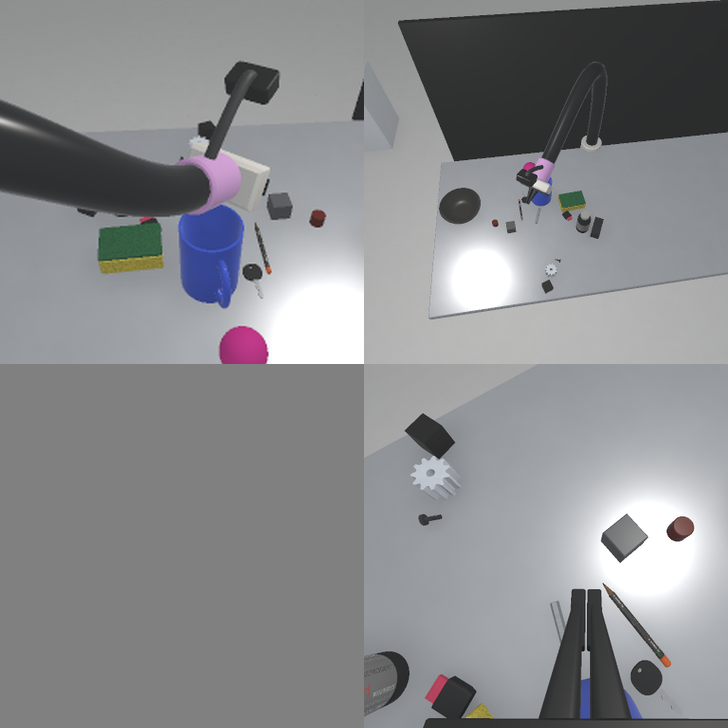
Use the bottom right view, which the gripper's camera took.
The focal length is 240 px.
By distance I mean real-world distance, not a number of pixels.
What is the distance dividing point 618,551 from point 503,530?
129 mm

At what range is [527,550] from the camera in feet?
0.854

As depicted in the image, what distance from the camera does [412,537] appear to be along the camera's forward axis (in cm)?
28.5

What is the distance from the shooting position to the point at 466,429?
312 millimetres

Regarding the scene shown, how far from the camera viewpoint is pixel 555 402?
303mm

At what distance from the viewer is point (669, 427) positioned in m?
0.270

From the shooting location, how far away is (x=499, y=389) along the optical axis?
32.1 cm

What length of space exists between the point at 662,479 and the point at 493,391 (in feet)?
0.797

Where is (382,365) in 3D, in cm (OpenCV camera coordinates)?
(-74.0, -84.3, 127.0)

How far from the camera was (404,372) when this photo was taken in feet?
4.076

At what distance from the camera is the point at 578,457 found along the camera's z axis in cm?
27.9

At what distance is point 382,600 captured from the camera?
10.72 inches

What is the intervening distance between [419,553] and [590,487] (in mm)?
197

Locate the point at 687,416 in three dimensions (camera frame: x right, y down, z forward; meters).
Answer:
(0.179, -0.164, 0.270)

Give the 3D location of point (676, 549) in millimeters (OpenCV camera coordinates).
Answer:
(141, 3, 233)
